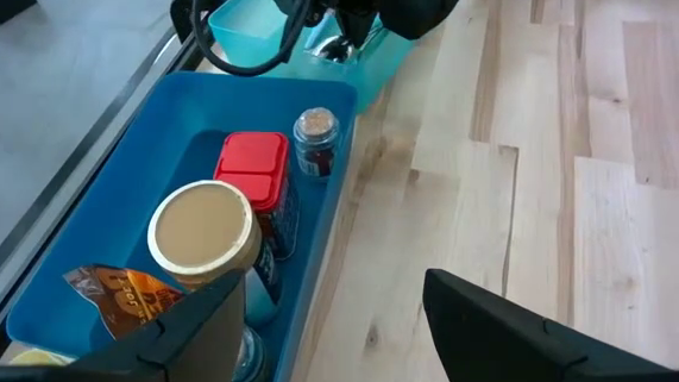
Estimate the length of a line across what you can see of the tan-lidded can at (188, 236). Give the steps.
Physical size ≈ 5.9 cm
Endpoints: (150, 252), (254, 211)
Size in the image = √((254 - 150)² + (252 - 211)²) = 112 px
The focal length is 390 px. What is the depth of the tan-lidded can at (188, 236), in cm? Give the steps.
Distance = focal length × physical size / size in the image = 390 × 5.9 / 112 = 20.5 cm
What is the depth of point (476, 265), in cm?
29.1
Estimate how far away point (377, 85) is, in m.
0.38
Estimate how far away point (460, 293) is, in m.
0.09
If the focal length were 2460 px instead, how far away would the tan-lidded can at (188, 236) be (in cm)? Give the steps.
Distance = focal length × physical size / size in the image = 2460 × 5.9 / 112 = 129.6 cm
